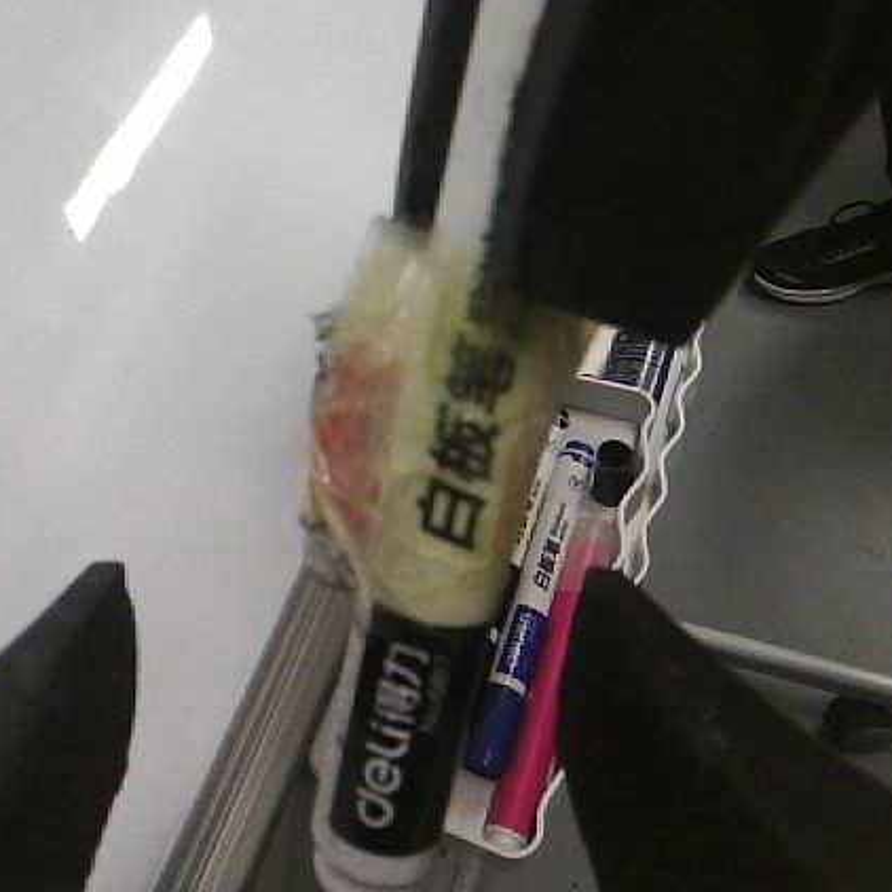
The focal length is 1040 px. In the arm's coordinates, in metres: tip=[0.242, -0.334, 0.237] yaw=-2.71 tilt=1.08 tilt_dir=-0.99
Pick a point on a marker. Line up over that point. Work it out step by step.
Marker: at (510, 823)
Going straight down, the gripper lands at: (346, 639)
Offset right in the picture ≈ -0.004 m
Offset up in the picture ≈ 0.059 m, ignoring height (the point only appears below the landing spot because of the viewpoint)
Picture right, in the arm's axes = (cos(yaw), sin(yaw)) = (cos(-2.71), sin(-2.71)) = (-0.908, -0.418)
Picture up, in the arm's axes = (-sin(yaw), cos(yaw)) = (0.418, -0.908)
Move = offset right × picture right + offset up × picture up = -0.004 × (-0.908, -0.418) + 0.059 × (0.418, -0.908) = (0.028, -0.052) m
Target = tip + move = (0.242, -0.334) + (0.028, -0.052) = (0.270, -0.386) m
Distance to move = √(0.028² + (-0.052)²) = 0.059 m
Already lined up (within 0.02 m)? 0.059 ≥ 0.02, so no
